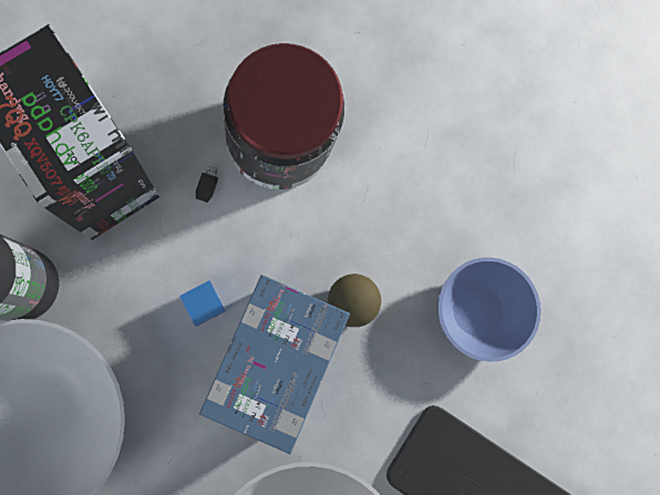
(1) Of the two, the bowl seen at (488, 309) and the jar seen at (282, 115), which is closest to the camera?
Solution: jar
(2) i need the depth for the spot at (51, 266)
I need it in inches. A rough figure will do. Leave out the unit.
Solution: 23
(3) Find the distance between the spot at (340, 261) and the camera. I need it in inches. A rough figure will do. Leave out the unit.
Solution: 24
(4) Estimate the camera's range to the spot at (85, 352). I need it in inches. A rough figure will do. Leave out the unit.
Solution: 22
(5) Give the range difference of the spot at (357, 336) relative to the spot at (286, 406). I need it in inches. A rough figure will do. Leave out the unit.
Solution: 6
